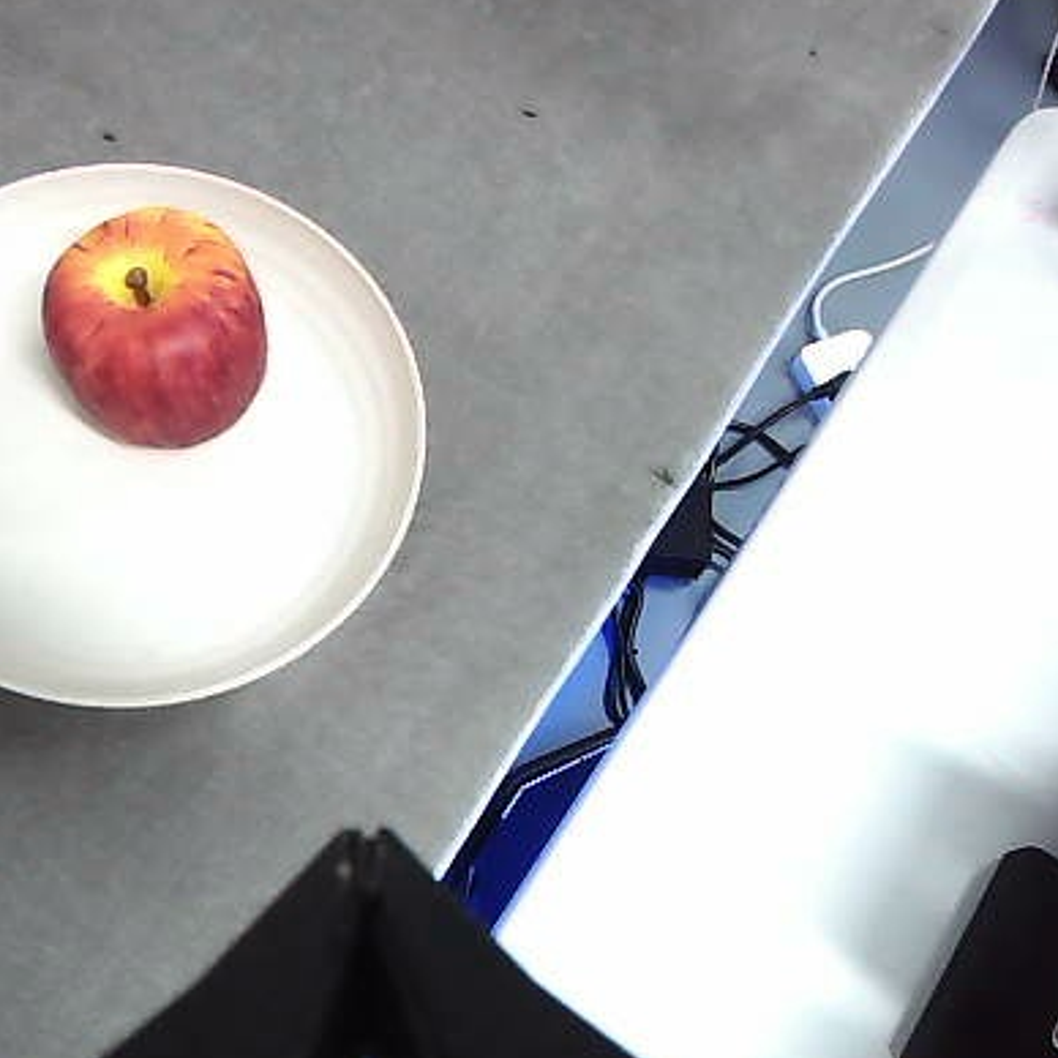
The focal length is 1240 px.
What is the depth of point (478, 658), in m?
0.426
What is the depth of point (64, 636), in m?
0.409
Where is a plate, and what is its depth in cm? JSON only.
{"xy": [80, 565], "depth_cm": 41.9}
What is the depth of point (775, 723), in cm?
42.5
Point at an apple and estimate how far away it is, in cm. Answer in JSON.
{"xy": [154, 317], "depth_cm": 40.2}
